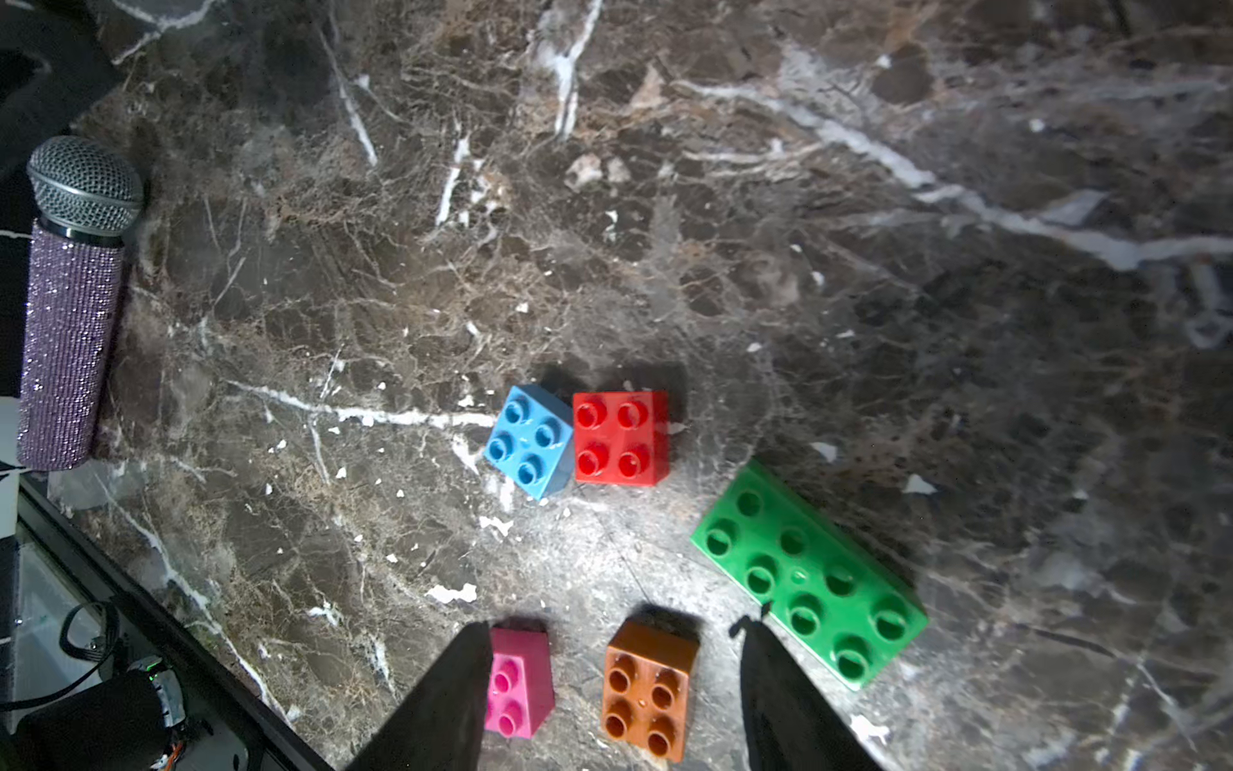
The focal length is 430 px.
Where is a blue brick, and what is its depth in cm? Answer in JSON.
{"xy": [528, 448], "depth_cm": 17.3}
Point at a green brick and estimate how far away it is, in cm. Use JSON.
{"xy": [837, 598], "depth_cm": 12.8}
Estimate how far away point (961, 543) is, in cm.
13.4
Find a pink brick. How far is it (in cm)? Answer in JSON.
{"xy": [520, 700], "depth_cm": 17.8}
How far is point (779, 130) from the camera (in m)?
0.150
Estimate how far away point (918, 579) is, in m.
0.139
